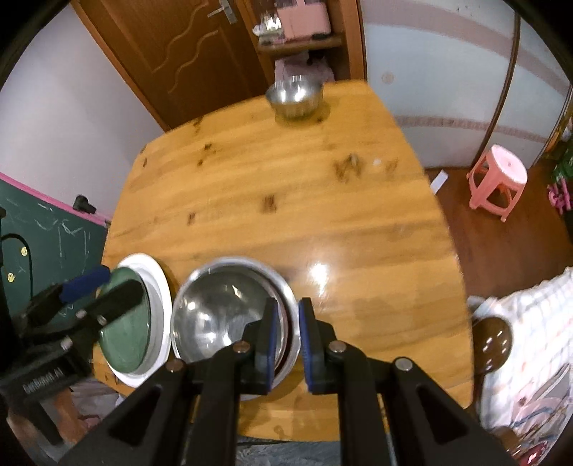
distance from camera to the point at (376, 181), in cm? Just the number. 28.1
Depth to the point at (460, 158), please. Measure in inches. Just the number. 34.8
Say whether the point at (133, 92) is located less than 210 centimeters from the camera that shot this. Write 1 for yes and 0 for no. 1
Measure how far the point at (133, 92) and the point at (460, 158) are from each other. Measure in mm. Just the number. 2111
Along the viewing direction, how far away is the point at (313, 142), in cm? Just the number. 33.8
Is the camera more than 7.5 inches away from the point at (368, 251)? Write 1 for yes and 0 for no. 1
